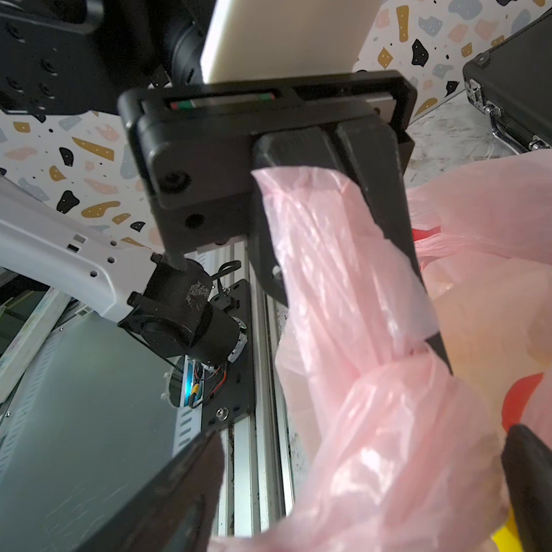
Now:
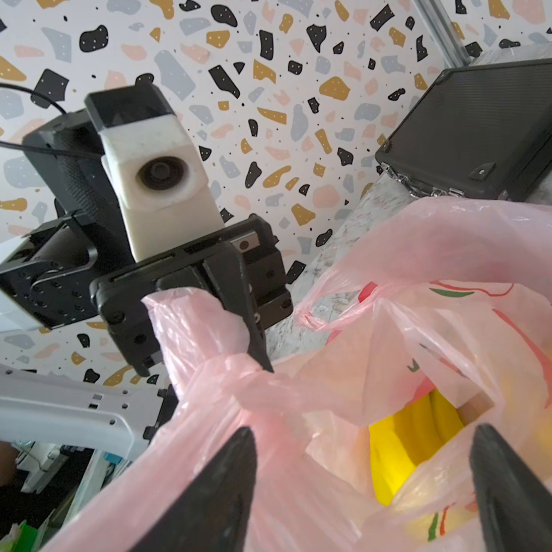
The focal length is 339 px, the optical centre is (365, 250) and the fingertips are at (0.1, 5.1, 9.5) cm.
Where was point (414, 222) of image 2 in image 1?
[541, 177]
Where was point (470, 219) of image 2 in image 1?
out of view
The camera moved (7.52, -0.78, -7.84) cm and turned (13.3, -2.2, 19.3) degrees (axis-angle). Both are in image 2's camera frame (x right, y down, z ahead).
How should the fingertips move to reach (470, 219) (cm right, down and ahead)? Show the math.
Match in image 1: out of view, so can't triangulate
Estimated depth ≈ 32.1 cm
Right of the camera = (x - centre x) · depth / focal length = (470 - 365) · 32.1 / 339 = 9.9 cm
Down from the camera = (y - centre y) · depth / focal length = (219 - 250) · 32.1 / 339 = -2.9 cm
Offset = (right, down, depth) - fingertips = (9.9, -2.9, 32.1) - (0.1, 5.1, 9.5) = (9.8, -8.0, 22.6) cm
Would closing now pinch that exact spot? no
